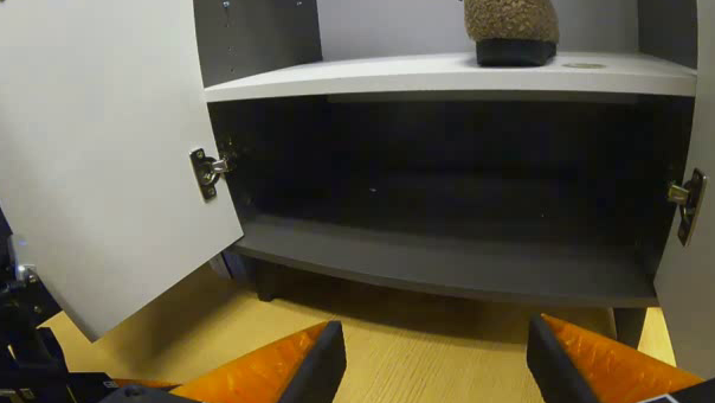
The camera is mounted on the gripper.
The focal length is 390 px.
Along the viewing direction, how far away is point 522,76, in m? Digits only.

0.219

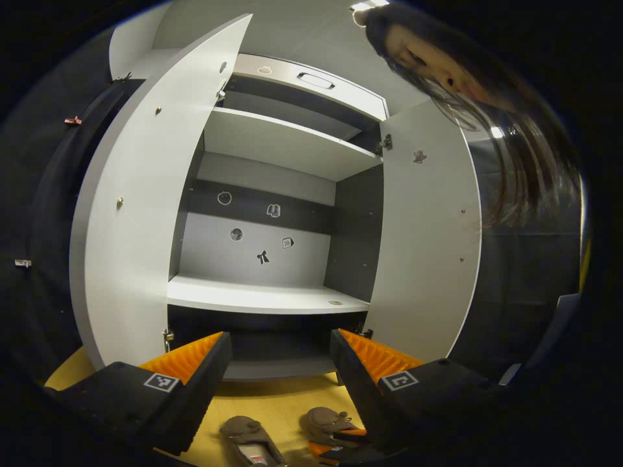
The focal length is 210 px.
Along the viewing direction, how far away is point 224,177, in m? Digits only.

0.582

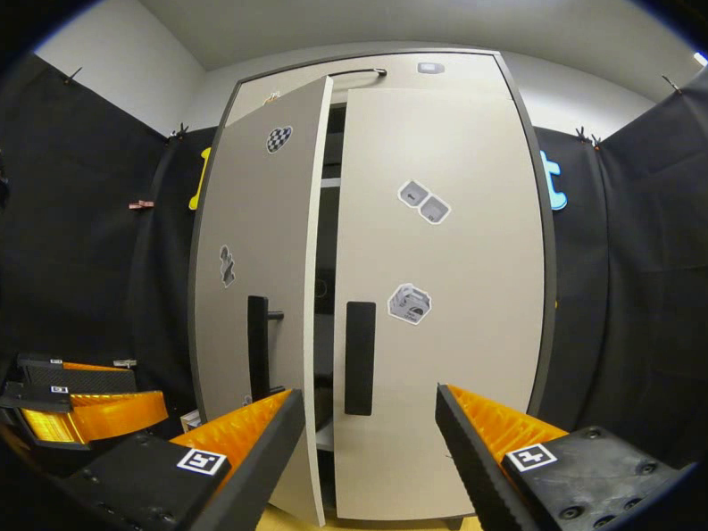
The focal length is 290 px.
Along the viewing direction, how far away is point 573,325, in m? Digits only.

0.829

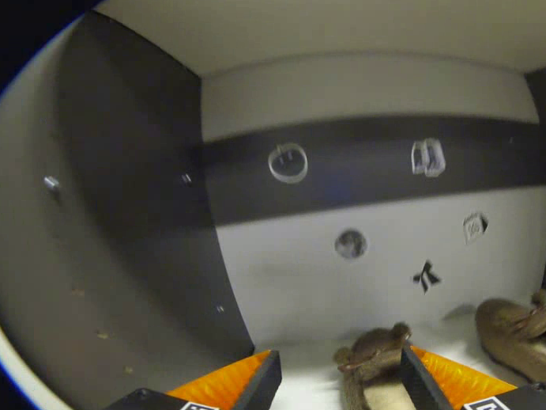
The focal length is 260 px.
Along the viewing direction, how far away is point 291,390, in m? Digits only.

0.209

